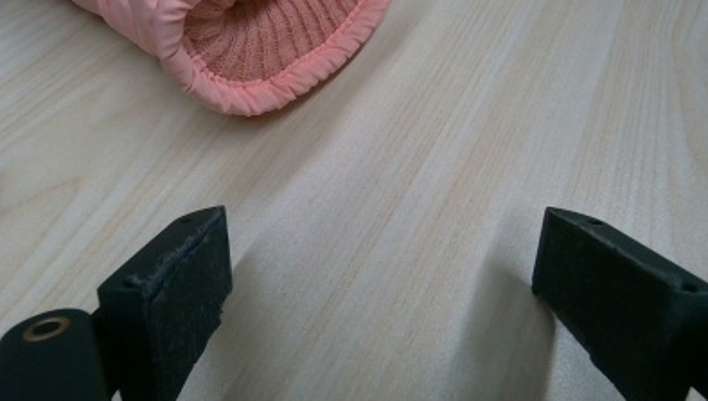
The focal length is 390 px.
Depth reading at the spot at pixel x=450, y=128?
129mm, roughly.

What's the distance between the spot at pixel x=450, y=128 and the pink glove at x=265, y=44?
Looks like 63mm.

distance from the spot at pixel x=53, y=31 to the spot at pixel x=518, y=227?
My estimate is 182mm.

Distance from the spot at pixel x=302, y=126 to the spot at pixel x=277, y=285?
My estimate is 53mm.

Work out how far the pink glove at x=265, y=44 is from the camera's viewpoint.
Roughly 114mm from the viewpoint.

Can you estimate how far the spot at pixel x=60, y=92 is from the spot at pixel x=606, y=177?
Looks like 183mm.

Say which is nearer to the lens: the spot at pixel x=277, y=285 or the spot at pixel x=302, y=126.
That's the spot at pixel x=277, y=285.

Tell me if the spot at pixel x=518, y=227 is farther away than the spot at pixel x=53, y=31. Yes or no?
no

